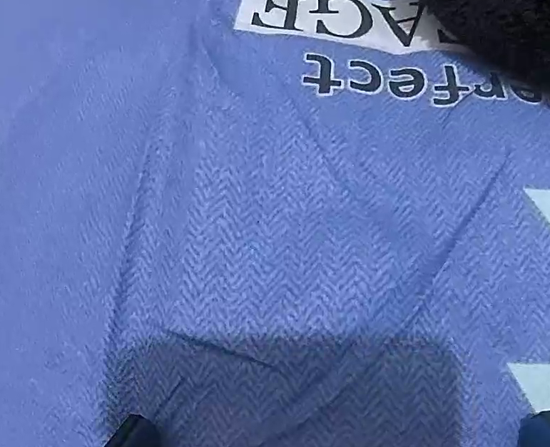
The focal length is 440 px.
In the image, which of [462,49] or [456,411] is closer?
[456,411]

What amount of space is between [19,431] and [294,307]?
9.1 cm

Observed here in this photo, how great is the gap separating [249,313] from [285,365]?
1.7cm

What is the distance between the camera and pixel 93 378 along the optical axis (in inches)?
4.24

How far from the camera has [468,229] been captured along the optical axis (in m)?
0.114

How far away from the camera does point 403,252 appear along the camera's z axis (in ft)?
0.373

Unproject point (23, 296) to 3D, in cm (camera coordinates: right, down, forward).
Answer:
(-8.2, 2.0, 12.3)

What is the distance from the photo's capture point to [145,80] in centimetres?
15.7

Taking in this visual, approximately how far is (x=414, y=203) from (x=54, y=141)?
13.1 centimetres

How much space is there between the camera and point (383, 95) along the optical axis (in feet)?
0.457

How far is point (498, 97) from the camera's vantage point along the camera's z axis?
13.5 cm

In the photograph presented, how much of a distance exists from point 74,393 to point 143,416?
2.2 cm

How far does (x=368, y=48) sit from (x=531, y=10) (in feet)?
0.205

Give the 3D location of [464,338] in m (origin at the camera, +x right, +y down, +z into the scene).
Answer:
(0.048, 0.029, 0.101)

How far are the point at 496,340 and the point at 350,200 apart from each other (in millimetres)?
56

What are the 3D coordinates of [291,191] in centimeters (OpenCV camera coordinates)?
(0.5, -0.9, 12.7)

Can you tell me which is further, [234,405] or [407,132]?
[407,132]

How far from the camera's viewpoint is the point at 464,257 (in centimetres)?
11.1

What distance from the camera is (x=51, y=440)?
0.100 m

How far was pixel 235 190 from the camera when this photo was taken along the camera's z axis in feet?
0.426
